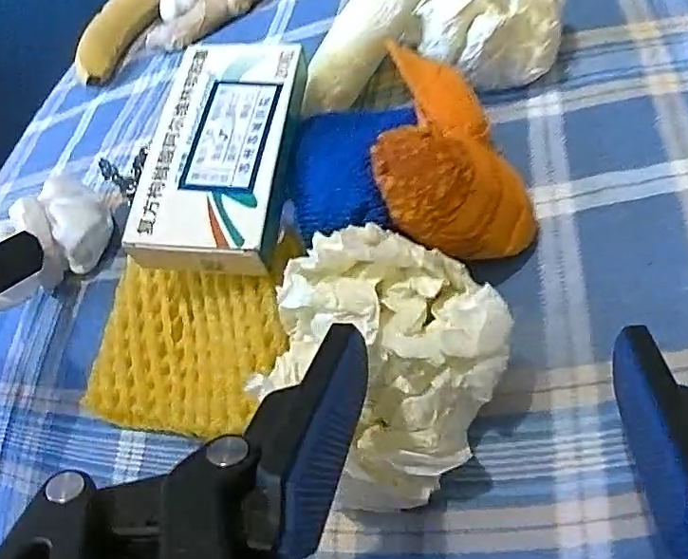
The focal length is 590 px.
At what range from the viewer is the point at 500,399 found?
155mm

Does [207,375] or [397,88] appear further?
[397,88]

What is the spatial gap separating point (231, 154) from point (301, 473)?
0.129 meters

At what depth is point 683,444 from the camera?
74mm

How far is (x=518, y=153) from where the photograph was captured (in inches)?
7.77

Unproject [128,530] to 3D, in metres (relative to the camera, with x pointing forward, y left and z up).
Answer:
(0.080, 0.035, -0.039)

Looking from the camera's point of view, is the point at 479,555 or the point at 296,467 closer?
the point at 296,467

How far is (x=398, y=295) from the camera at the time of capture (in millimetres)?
141

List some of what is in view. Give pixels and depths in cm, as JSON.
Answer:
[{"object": "crumpled paper wad", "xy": [406, 320], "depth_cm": 13.7}]

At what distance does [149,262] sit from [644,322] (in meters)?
0.156

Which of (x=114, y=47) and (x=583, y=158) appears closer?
(x=583, y=158)

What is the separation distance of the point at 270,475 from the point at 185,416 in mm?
109

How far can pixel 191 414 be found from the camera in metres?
0.183

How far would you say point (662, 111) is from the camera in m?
0.179

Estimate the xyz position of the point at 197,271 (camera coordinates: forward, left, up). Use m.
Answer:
(0.208, 0.054, 0.001)

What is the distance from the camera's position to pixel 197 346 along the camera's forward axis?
7.62 inches

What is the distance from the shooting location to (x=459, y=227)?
0.491 feet

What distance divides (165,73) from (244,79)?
0.183 m
